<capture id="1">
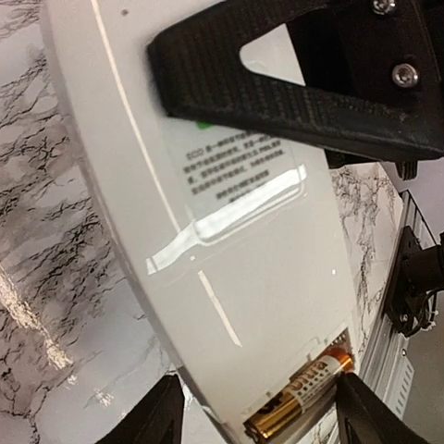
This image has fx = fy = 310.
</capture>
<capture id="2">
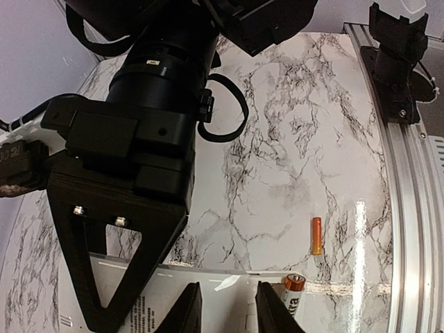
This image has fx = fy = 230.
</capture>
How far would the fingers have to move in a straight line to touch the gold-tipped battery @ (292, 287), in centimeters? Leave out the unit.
4
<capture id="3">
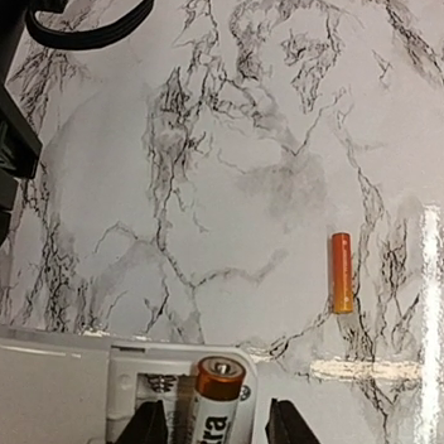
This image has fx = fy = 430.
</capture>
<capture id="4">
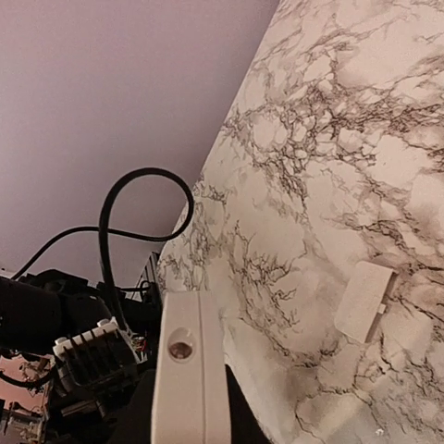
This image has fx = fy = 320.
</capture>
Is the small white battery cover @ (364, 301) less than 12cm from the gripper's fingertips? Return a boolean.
False
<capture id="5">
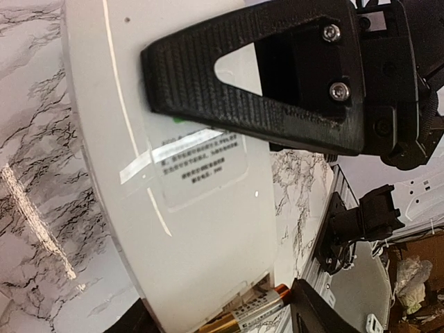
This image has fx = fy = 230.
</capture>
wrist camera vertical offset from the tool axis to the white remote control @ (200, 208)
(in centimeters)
up by 5
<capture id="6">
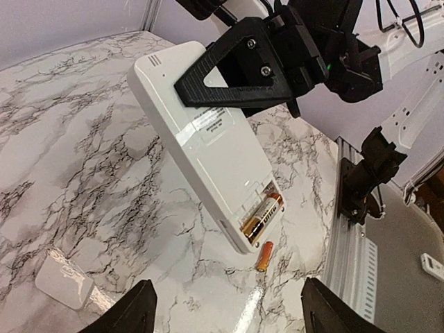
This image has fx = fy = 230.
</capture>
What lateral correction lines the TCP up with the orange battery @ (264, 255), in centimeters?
right by 5
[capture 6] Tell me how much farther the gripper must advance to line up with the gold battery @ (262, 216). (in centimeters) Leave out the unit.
6
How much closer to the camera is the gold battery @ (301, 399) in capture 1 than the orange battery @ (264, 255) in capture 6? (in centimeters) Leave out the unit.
20
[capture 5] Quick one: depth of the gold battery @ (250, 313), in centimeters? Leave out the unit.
8
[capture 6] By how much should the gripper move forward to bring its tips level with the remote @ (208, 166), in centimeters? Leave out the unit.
5
